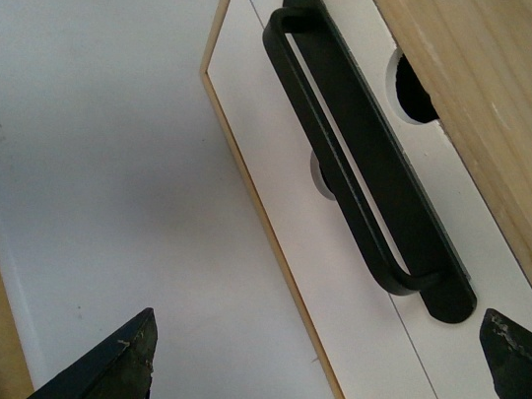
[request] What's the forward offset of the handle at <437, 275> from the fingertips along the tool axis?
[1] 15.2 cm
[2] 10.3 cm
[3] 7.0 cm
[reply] [3]
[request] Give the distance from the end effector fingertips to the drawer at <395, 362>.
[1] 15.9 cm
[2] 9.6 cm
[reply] [1]
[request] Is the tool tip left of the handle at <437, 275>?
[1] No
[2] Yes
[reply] [2]
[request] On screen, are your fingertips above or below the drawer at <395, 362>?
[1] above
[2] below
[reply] [1]
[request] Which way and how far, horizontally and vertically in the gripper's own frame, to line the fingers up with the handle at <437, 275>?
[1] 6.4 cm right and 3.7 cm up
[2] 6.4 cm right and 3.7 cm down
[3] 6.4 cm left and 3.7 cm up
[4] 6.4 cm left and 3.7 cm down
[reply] [2]
